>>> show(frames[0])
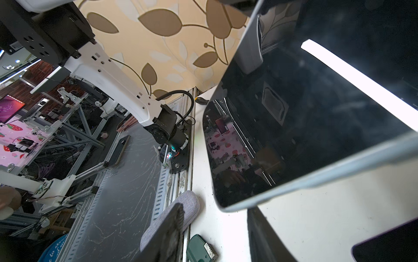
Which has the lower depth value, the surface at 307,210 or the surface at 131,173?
The surface at 307,210.
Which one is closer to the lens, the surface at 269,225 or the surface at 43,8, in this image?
The surface at 269,225.
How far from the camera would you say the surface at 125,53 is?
605 mm.
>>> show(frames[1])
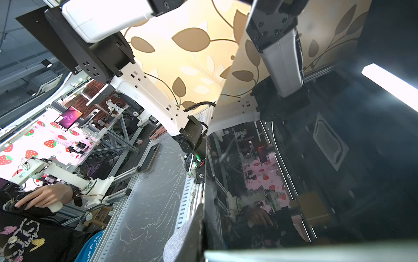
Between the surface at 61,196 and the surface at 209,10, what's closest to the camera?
The surface at 209,10.
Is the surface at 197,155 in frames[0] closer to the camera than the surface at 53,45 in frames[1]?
No.
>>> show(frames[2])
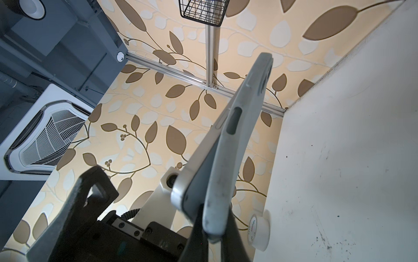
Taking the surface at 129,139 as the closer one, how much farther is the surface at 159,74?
128 mm.
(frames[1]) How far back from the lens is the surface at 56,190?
722 mm.
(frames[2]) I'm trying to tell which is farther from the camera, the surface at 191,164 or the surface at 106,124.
The surface at 106,124.
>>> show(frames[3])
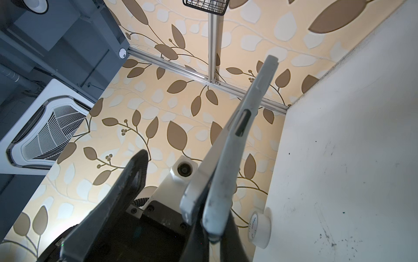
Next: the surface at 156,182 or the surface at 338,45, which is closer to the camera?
The surface at 338,45.
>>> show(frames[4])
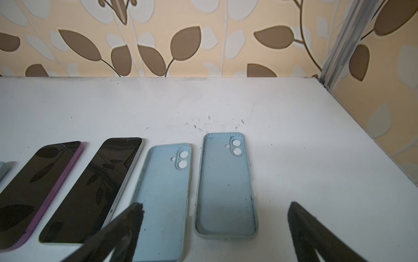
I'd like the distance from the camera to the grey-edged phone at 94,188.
201 mm.
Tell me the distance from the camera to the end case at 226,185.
202 mm.
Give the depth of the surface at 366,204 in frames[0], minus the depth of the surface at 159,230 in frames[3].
68 mm.
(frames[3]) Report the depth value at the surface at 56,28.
1611 mm.
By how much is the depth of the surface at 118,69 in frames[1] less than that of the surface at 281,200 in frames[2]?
160 mm.
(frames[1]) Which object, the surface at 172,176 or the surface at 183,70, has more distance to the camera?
The surface at 183,70.
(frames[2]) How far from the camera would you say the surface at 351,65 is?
372 mm.
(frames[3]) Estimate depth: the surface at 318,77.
550 mm.
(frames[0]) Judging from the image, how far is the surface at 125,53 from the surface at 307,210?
763 mm.
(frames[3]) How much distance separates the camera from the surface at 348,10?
360 mm.
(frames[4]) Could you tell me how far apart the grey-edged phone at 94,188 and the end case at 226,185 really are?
181 mm.
